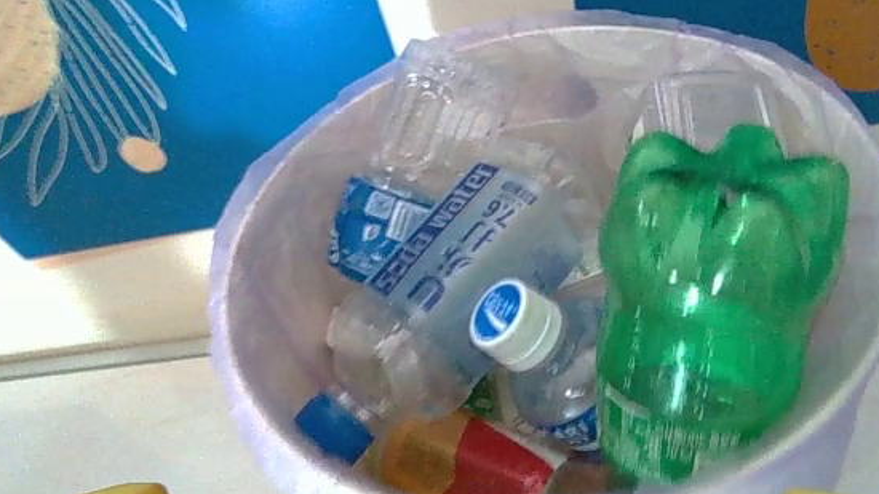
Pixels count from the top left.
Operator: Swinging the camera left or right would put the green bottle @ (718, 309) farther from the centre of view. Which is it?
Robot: left
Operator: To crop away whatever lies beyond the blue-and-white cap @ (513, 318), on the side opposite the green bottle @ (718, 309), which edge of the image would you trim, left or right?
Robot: left
